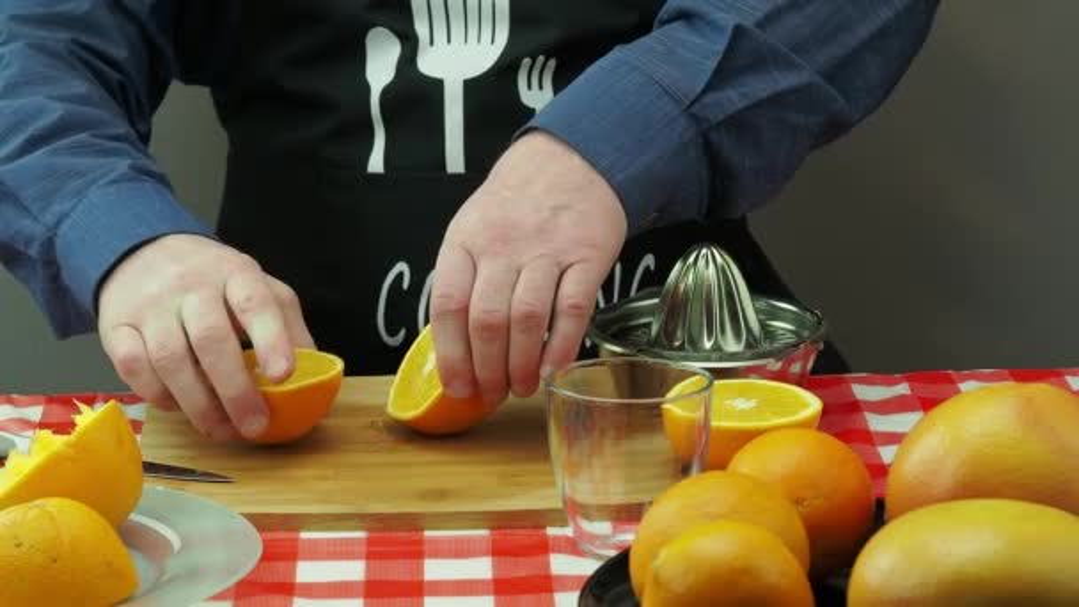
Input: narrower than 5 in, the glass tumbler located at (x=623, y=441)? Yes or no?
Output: yes
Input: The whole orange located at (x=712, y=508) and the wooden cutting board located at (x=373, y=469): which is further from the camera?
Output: The wooden cutting board lies farther out.
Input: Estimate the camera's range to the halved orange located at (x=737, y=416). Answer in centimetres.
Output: The halved orange located at (x=737, y=416) sits about 141.8 cm away.
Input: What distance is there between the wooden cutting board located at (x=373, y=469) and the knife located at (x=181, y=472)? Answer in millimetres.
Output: They're about 104 mm apart.
